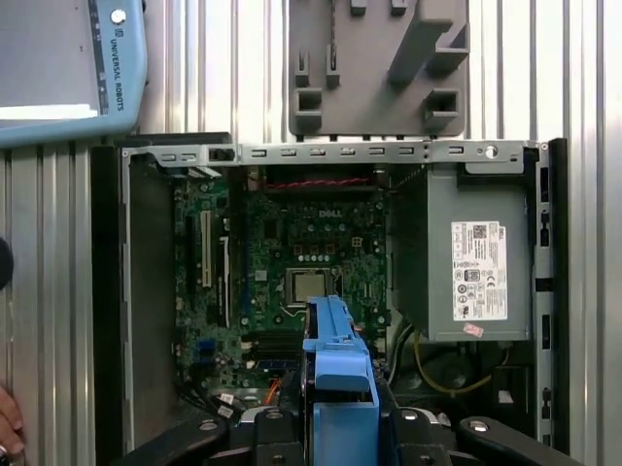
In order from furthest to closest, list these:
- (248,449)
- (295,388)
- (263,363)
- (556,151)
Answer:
(263,363) → (556,151) → (295,388) → (248,449)

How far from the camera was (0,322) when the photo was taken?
1.530 feet

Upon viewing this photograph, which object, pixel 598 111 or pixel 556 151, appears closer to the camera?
pixel 556 151

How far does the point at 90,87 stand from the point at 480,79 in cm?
45.3

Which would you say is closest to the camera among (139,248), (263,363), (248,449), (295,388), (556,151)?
(248,449)

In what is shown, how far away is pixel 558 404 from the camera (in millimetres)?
288

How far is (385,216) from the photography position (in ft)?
1.457

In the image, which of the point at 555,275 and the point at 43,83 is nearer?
the point at 555,275

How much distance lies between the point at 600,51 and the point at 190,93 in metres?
0.492

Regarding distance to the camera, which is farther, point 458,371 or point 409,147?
point 458,371

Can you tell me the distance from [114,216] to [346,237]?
0.244 m

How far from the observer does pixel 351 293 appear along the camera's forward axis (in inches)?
17.48

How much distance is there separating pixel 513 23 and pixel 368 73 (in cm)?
18.6

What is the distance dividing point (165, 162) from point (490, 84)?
1.265 ft

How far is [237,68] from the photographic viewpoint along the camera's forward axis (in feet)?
1.505

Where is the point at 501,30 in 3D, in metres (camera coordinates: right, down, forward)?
(0.229, -0.248, 0.456)

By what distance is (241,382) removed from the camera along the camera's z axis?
44.3 cm

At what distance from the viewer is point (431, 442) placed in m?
0.095

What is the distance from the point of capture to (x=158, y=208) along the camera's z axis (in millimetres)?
401

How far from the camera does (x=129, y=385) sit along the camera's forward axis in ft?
0.966

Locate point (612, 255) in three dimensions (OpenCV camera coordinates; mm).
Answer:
(359, 22, 452)

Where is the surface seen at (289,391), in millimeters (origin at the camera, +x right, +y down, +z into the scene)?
(-8, 53, 131)

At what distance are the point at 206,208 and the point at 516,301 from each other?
1.078ft
